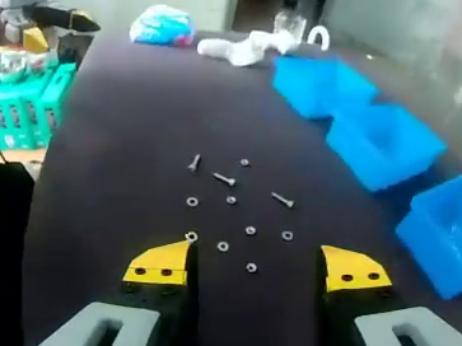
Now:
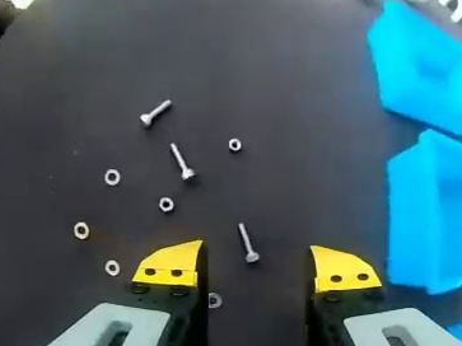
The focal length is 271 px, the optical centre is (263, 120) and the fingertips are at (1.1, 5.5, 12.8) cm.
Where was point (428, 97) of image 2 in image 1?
[326, 97]
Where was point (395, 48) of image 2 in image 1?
[294, 84]
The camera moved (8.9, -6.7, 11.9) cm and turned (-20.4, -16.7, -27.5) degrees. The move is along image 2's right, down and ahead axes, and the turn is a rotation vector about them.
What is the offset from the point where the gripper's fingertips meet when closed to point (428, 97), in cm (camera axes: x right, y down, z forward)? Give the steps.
Match in image 1: (326, 97)
Lens distortion: too large to triangulate
Depth by eye: about 22.3 cm
Right of the camera: about 15.7 cm
Down from the camera: about -2.2 cm
Offset = (right, down, depth) - fingertips = (15.7, -2.2, 22.3) - (1.1, 5.5, 12.8) = (14.6, -7.7, 9.5) cm
Would closing now pinch that exact spot? no
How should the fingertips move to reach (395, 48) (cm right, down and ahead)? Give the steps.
Match in image 1: (294, 84)
Lens distortion: too large to triangulate
Depth by eye: about 24.0 cm
Right of the camera: about 13.1 cm
Down from the camera: about -7.1 cm
Offset = (right, down, depth) - fingertips = (13.1, -7.1, 24.0) - (1.1, 5.5, 12.8) = (12.0, -12.6, 11.2) cm
Would closing now pinch that exact spot? no
